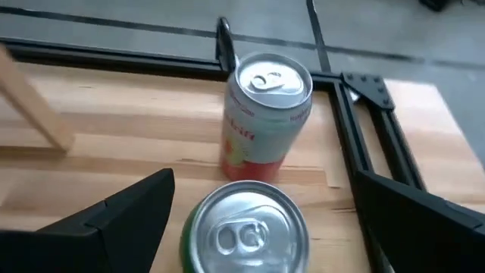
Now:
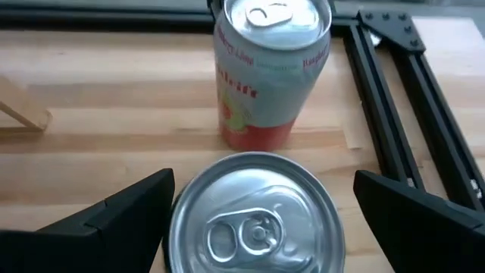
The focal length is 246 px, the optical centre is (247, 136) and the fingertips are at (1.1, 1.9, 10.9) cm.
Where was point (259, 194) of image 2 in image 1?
[253, 210]
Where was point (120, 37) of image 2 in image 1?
[141, 77]
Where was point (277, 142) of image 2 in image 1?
[268, 176]
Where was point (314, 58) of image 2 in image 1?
[298, 115]
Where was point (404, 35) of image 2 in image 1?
[377, 94]
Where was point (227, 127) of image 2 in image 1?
[227, 161]
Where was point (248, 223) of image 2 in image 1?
[245, 229]
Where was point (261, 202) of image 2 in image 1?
[254, 215]
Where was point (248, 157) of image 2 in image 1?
[246, 183]
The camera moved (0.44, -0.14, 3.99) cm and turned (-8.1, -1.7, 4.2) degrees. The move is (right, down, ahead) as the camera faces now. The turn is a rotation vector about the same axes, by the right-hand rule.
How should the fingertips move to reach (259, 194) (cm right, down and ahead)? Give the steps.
Match in image 1: (253, 210)
Lens distortion: small, but the parallax is too slight for a reliable depth
Depth by eye ≈ 11.1 cm
Right of the camera = (x - centre x) × depth / focal length = (259 - 247) × 11.1 / 246 = 0.5 cm
Down from the camera = (y - centre y) × depth / focal length = (194 - 136) × 11.1 / 246 = 2.6 cm
From the fingertips = (right, down, depth) - fingertips = (0.5, 2.6, 11.1) - (1.1, 1.9, 10.9) = (-0.6, 0.7, 0.2) cm
Between the fingers? yes
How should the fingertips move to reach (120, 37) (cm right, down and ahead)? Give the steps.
Match in image 1: (141, 77)
Lens distortion: small
Without the rotation = (141, 77) rotated by (8.1, 1.7, -4.2) degrees = (140, 48)
Shift in x = 140 - 120 = 20 px
Pixels from centre = 140 - 247 = -107 px
Depth = (focal length × move right - pixels from centre × move ahead) / shift = (246 × 0.44 - (-107) × 3.99) / 20 = (108.24 - (-426.93)) / 20 = 535.17 / 20 = 26.8 cm
Right of the camera ≈ -14.0 cm
Down from the camera ≈ -10.9 cm
From the fingertips = (right, down, depth) - fingertips = (-14.0, -10.9, 26.8) - (1.1, 1.9, 10.9) = (-15.1, -12.8, 15.9) cm
Between the fingers? no
